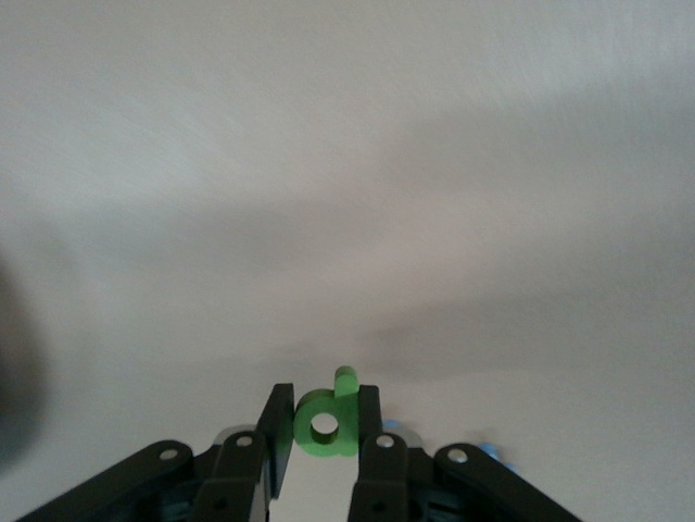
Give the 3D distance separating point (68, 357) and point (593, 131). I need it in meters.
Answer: That's roughly 0.267 m.
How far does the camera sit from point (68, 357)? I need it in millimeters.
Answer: I'd say 216 mm.
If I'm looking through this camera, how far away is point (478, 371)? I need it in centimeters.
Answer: Depth: 19.7 cm.
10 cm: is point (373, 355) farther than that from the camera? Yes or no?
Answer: yes
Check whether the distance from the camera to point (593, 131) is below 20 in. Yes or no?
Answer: yes
